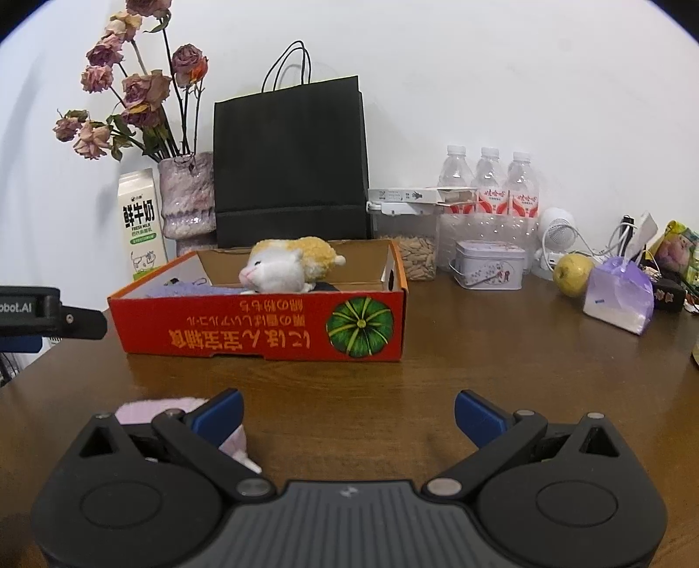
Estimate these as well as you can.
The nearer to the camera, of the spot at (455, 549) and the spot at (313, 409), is the spot at (455, 549).
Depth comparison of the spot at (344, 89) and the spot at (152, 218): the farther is the spot at (152, 218).
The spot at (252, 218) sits 0.488 m from the camera.
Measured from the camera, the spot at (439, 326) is 0.360 m away.
